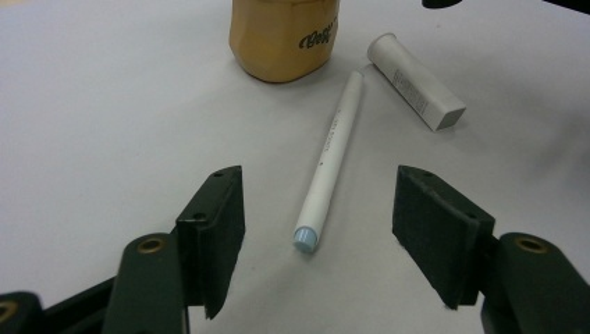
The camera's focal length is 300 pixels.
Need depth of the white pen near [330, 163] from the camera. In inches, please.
I'd say 6.7 in.
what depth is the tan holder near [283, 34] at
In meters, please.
Somewhere near 0.199 m.
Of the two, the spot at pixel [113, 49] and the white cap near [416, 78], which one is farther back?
The spot at pixel [113, 49] is more distant.
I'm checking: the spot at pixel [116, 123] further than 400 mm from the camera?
no
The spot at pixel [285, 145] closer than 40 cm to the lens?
yes
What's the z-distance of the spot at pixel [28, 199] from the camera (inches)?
6.2 in.
